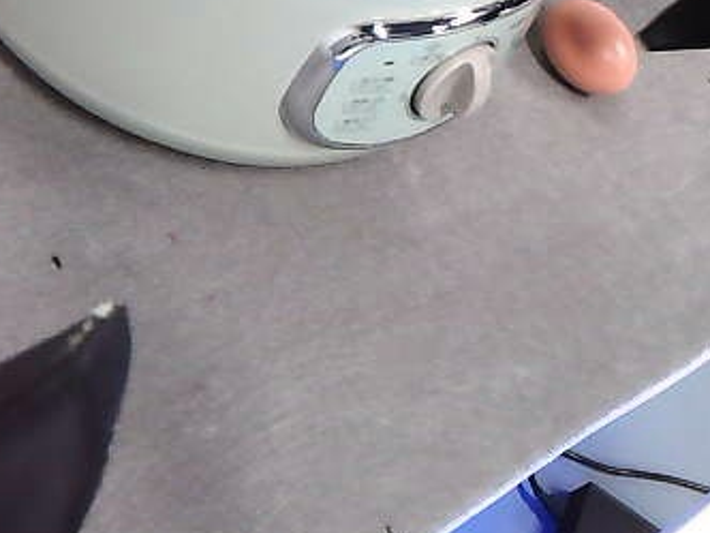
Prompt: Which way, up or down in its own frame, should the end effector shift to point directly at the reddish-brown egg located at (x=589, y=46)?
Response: Down.

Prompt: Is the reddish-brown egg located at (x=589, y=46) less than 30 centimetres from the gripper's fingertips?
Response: No.

